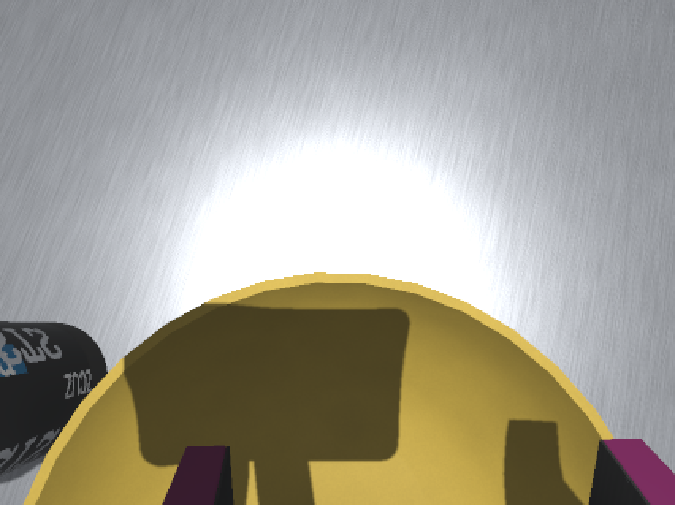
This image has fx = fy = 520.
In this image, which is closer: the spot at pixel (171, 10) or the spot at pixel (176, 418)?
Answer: The spot at pixel (176, 418).
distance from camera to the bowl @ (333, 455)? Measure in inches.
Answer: 7.7 inches.
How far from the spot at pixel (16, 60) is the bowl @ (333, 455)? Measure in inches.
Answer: 8.3 inches.
